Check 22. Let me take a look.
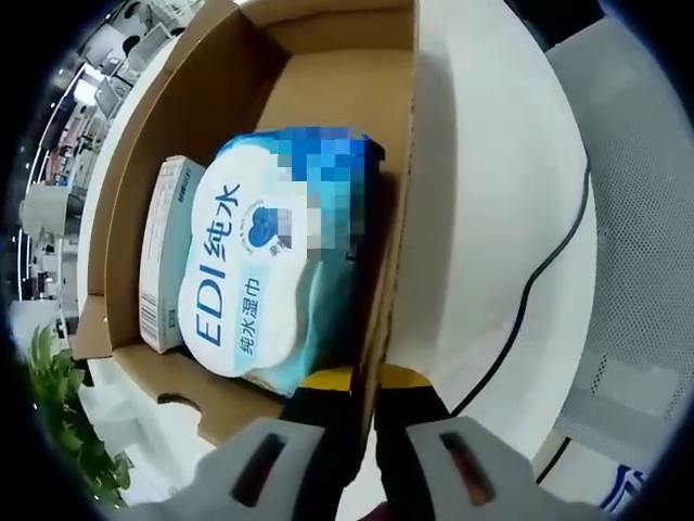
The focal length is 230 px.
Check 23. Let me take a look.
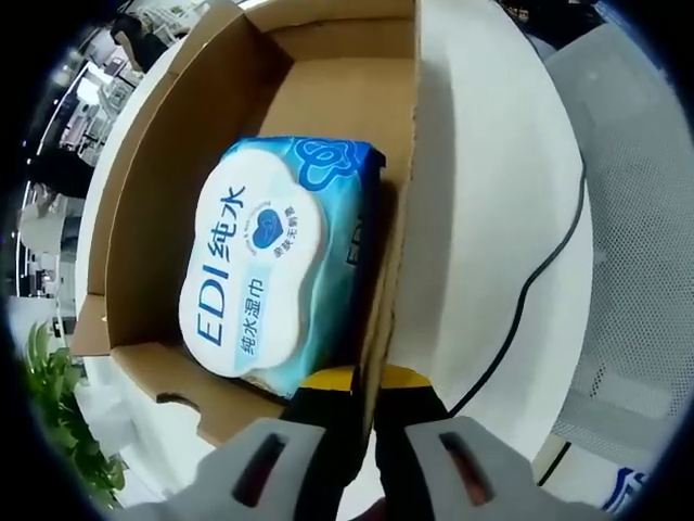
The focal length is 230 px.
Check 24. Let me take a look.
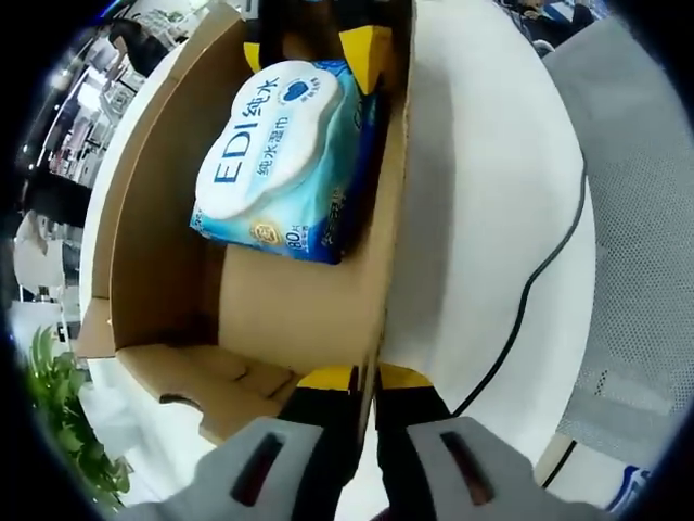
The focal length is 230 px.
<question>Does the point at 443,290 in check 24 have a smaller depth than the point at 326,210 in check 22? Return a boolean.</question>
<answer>false</answer>
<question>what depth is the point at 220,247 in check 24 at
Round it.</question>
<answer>0.15 m</answer>
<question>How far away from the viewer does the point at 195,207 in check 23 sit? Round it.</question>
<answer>0.13 m</answer>
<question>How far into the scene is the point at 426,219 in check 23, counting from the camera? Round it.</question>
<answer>0.14 m</answer>
